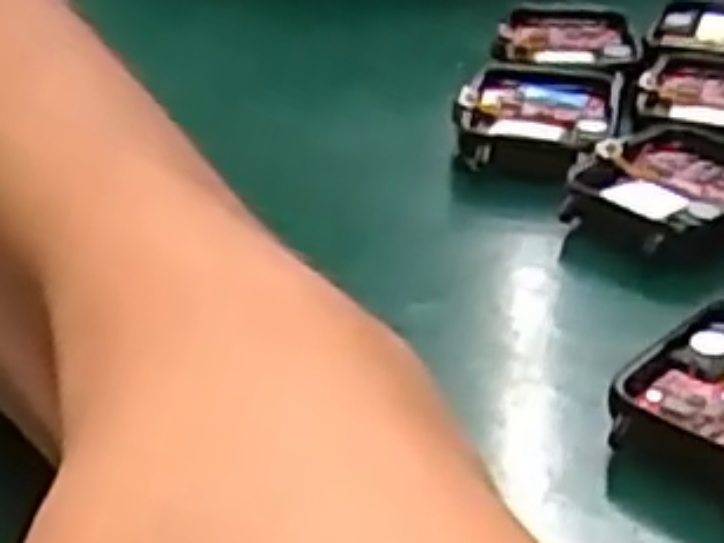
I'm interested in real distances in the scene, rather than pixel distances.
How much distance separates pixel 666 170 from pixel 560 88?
4.9 centimetres

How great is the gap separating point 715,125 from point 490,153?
0.053 m

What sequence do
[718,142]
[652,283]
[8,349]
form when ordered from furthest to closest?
[718,142] → [652,283] → [8,349]

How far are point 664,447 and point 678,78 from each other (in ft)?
0.486

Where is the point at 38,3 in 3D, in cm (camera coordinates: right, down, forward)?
(-6.2, -5.2, 27.2)

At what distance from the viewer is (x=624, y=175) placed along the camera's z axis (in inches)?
11.69

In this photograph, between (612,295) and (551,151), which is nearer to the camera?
(612,295)

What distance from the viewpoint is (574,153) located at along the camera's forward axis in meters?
0.304

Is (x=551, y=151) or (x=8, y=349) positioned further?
(x=551, y=151)

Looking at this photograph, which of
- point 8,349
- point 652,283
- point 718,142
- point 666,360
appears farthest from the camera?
point 718,142

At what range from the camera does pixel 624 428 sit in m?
0.221

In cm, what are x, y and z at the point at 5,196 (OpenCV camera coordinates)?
(-4.9, -1.1, 19.7)

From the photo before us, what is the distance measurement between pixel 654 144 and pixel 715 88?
0.045 meters

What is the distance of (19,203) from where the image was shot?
193 millimetres

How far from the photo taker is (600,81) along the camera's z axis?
338 mm

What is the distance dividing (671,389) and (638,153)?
0.083 metres

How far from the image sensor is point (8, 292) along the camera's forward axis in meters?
0.196

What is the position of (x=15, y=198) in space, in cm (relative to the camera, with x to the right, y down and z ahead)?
(-4.8, -1.0, 19.5)

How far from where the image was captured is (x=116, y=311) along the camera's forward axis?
0.167 m

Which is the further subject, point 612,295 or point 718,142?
point 718,142

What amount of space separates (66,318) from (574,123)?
0.179 m

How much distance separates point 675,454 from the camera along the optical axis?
215 mm

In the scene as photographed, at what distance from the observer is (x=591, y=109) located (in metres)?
0.329
